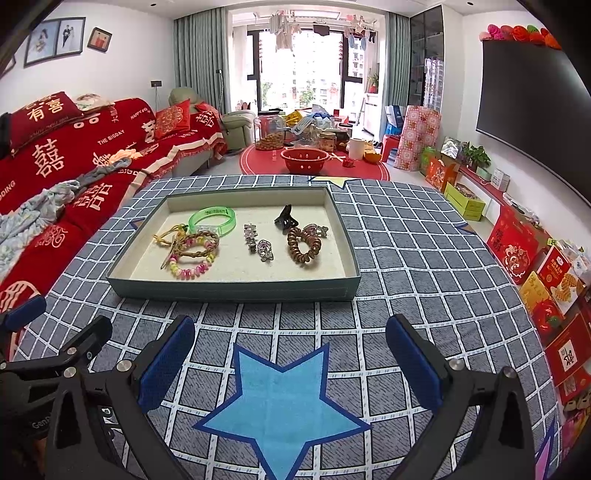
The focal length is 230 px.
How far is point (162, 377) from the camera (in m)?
0.067
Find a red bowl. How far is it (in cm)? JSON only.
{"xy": [300, 160], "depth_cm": 73.5}
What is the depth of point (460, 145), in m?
1.740
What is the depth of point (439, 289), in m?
0.236
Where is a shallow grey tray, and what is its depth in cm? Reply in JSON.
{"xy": [329, 284], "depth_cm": 21.2}
